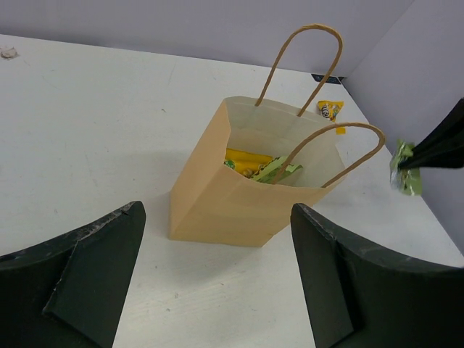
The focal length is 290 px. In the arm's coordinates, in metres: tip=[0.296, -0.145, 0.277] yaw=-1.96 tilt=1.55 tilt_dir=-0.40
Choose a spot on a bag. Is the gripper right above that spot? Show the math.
Bag: pixel (220, 206)
Going straight down, the gripper lands at: (139, 314)
Error right in the picture ≈ 0.048 m
Error up in the picture ≈ 0.084 m
Picture right, in the arm's axes = (cos(yaw), sin(yaw)) = (cos(-1.96), sin(-1.96)) = (-0.379, -0.925)
Picture up, in the arm's axes = (-sin(yaw), cos(yaw)) = (0.925, -0.379)
Move = error right × picture right + error up × picture up = 0.048 × (-0.379, -0.925) + 0.084 × (0.925, -0.379) = (0.060, -0.076) m
New position = tip + move = (0.296, -0.145) + (0.060, -0.076) = (0.356, -0.221) m
Length of the move = √(0.060² + (-0.076)²) = 0.097 m
Lined up (within 0.02 m)? 0.097 ≥ 0.02, so no
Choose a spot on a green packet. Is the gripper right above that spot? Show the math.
Green packet: pixel (266, 174)
Going straight down, the gripper lands at: (139, 314)
Error right in the picture ≈ 0.097 m
Error up in the picture ≈ 0.129 m
Picture right, in the arm's axes = (cos(yaw), sin(yaw)) = (cos(-1.96), sin(-1.96)) = (-0.379, -0.925)
Picture up, in the arm's axes = (-sin(yaw), cos(yaw)) = (0.925, -0.379)
Move = error right × picture right + error up × picture up = 0.097 × (-0.379, -0.925) + 0.129 × (0.925, -0.379) = (0.083, -0.139) m
New position = tip + move = (0.296, -0.145) + (0.083, -0.139) = (0.379, -0.284) m
Length of the move = √(0.083² + (-0.139)²) = 0.162 m
Lined up (within 0.02 m)? 0.162 ≥ 0.02, so no
